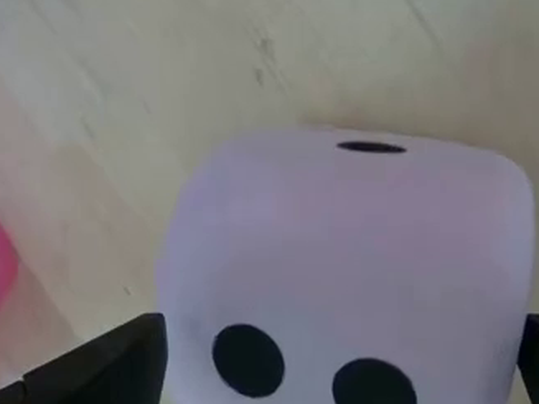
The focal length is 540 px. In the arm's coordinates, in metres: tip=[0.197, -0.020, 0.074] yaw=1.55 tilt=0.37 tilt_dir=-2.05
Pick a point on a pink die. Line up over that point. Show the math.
Pink die: pixel (345, 322)
Going straight down, the gripper lands at: (346, 321)
Offset right in the picture ≈ 0.000 m
Offset up in the picture ≈ -0.001 m
Picture right, in the arm's axes = (cos(yaw), sin(yaw)) = (cos(1.55), sin(1.55)) = (0.021, 1.000)
Picture up, in the arm's axes = (-sin(yaw), cos(yaw)) = (-1.000, 0.021)
Move = offset right × picture right + offset up × picture up = 0.000 × (0.021, 1.000) + (-0.001) × (-1.000, 0.021) = (0.001, 0.000) m
Goal = tip + move = (0.197, -0.020) + (0.001, 0.000) = (0.198, -0.020) m
Distance to move = √(0.001² + 0.000²) = 0.001 m
Lined up already (within 0.02 m)? 0.001 < 0.02, so yes
